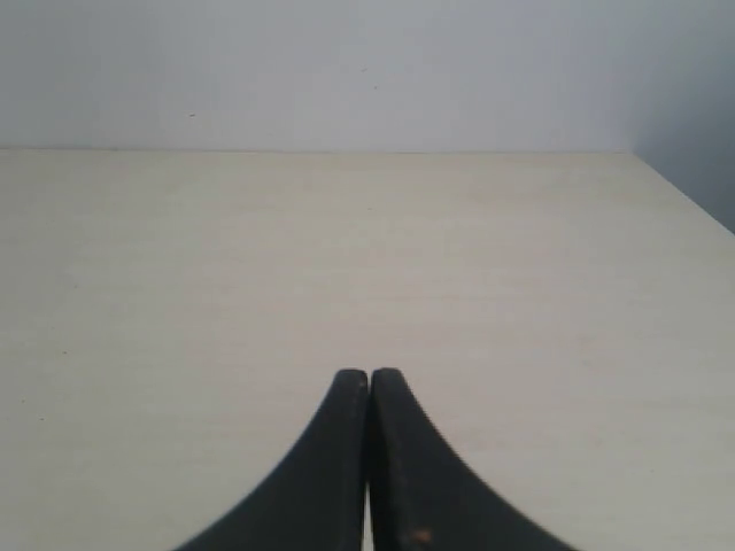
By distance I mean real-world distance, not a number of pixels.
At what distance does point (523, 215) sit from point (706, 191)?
1.115ft

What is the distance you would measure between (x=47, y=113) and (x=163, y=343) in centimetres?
39.3

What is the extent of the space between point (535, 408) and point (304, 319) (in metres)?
0.171

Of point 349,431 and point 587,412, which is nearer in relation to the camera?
point 349,431

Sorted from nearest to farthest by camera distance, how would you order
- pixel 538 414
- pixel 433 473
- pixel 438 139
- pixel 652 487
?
1. pixel 433 473
2. pixel 652 487
3. pixel 538 414
4. pixel 438 139

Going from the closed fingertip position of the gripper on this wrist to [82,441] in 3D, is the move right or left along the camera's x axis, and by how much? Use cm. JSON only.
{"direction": "left", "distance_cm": 16.2}

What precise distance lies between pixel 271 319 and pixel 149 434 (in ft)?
0.388

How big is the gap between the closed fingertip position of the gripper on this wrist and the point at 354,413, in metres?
0.026

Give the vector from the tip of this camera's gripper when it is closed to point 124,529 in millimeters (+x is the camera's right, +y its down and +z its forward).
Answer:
(-120, 103, 161)

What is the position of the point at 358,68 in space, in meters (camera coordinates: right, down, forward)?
(-0.008, -0.202, 0.618)

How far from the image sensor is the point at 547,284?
18.43 inches

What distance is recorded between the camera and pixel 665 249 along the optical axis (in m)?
0.518

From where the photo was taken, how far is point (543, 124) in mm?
670

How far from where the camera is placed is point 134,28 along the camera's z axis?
58.4cm

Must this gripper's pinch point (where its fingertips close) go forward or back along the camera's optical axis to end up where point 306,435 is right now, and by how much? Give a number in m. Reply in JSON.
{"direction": "back", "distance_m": 0.031}

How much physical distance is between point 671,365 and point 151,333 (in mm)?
361

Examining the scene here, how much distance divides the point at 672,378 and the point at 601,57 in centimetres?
38.9

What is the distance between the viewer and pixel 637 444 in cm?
33.4

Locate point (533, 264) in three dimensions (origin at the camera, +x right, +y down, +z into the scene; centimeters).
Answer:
(14.5, 1.0, 49.2)

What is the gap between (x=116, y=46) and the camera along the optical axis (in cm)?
59.5

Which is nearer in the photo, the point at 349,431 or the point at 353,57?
the point at 349,431

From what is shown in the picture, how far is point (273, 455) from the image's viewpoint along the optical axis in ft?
1.052

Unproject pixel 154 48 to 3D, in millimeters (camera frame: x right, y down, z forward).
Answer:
(-222, -215, 598)

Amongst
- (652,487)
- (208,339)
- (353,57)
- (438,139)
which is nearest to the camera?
(652,487)

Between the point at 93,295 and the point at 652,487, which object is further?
the point at 93,295

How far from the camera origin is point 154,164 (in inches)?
24.79

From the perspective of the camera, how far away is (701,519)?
0.295 metres
